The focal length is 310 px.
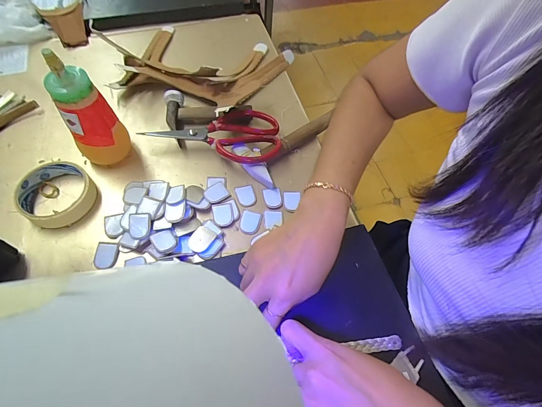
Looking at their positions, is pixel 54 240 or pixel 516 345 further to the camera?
pixel 54 240

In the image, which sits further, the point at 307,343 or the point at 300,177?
the point at 300,177

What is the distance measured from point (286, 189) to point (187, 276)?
18.2 cm

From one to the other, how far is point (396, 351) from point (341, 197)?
0.174 metres

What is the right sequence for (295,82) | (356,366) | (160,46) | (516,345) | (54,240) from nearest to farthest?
(516,345) < (356,366) < (54,240) < (160,46) < (295,82)

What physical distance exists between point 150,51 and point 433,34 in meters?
0.471

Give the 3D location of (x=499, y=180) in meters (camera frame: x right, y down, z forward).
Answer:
(0.133, -0.014, 0.180)

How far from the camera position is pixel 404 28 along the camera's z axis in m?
1.849

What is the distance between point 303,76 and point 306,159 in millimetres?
1269

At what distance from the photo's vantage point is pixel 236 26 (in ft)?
2.036

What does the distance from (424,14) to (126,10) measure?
191.2 cm

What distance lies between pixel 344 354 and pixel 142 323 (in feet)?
0.694

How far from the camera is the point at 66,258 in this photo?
14.68 inches

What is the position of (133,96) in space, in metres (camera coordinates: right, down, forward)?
(-0.224, -0.174, 0.504)

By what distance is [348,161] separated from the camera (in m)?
0.335

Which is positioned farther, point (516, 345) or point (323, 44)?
point (323, 44)

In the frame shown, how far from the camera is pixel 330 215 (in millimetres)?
305

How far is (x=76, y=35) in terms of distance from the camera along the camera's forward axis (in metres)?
0.547

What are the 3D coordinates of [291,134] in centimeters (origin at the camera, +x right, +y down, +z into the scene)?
(3.1, -10.5, 47.2)

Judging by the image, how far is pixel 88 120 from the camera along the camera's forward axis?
36.8cm

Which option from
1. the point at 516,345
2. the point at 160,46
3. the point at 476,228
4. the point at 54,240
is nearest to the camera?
the point at 516,345

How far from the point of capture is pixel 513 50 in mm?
195

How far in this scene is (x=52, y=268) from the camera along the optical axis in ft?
1.201
